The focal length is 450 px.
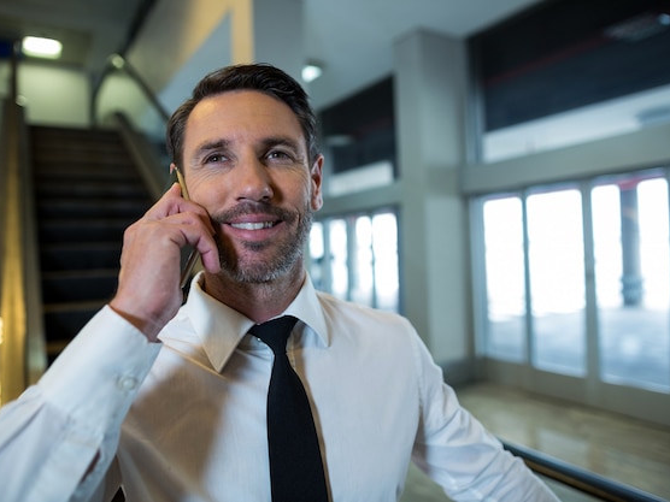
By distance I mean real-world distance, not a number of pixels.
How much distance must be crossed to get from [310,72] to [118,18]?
12.1 ft

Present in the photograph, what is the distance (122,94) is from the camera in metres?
6.35

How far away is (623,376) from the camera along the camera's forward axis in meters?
4.91

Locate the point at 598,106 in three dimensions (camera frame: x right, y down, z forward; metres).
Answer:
(2.81, -1.55, 4.90)

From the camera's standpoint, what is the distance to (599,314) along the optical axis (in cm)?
503

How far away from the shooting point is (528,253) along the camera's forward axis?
5663 mm

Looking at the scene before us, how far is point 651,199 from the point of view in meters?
4.63

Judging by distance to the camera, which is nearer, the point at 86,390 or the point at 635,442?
the point at 86,390

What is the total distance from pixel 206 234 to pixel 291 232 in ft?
0.72

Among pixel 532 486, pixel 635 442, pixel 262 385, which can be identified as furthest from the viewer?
pixel 635 442

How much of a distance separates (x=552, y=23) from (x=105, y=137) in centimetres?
550

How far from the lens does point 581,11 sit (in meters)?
4.97

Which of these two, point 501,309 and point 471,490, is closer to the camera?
point 471,490

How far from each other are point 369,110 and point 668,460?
598 centimetres

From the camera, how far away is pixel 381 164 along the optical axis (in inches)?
290

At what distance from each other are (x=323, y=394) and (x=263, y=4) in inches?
134

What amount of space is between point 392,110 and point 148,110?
372 cm

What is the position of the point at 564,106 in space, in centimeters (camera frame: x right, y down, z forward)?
(261, -165, 520)

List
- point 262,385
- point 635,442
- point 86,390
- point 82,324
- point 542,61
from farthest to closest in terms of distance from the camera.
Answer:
1. point 542,61
2. point 635,442
3. point 82,324
4. point 262,385
5. point 86,390

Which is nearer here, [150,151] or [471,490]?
[471,490]

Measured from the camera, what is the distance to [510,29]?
5705 mm

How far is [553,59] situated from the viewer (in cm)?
529

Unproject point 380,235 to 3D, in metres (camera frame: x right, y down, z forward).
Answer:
(0.73, -0.26, 7.40)
